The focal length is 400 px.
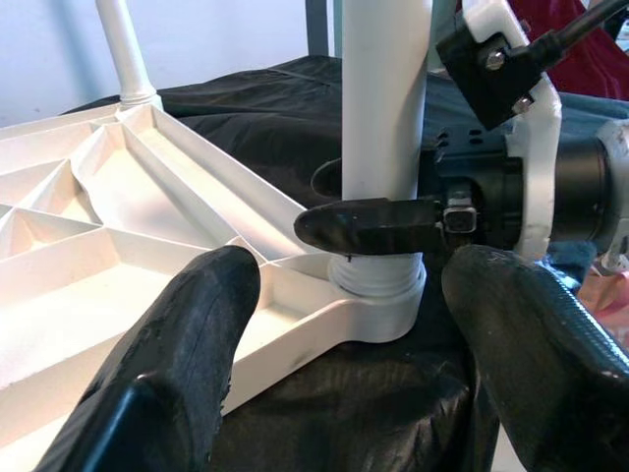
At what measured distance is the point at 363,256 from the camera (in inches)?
7.35

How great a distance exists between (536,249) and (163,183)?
0.291m

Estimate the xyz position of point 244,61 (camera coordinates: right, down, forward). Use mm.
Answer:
(-140, -332, 748)

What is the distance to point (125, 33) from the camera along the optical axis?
44.6cm

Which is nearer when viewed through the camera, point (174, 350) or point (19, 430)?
point (174, 350)

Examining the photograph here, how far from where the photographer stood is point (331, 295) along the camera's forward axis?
0.688ft

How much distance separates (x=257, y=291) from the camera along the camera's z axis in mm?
103

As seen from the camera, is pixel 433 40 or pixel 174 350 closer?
pixel 174 350

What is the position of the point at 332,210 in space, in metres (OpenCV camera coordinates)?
(0.006, -0.013, 0.183)

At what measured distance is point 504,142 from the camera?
0.171 meters

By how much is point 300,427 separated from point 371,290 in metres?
0.070

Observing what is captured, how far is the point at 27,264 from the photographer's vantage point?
0.776 feet

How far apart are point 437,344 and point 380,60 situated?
13.8cm

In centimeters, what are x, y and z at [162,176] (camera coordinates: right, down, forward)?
(-13.5, -5.5, 35.0)

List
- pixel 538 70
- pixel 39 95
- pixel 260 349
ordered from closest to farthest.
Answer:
pixel 538 70 → pixel 260 349 → pixel 39 95

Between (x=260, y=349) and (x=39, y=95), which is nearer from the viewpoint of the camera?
(x=260, y=349)

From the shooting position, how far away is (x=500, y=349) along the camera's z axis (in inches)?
3.02

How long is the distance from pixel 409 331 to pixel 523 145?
0.355 feet

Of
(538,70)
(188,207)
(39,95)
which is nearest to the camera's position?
(538,70)

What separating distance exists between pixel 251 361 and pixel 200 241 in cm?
12.9

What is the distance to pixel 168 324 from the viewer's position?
6.4 centimetres

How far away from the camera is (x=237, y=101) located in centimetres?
59.9

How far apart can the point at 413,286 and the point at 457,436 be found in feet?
0.224
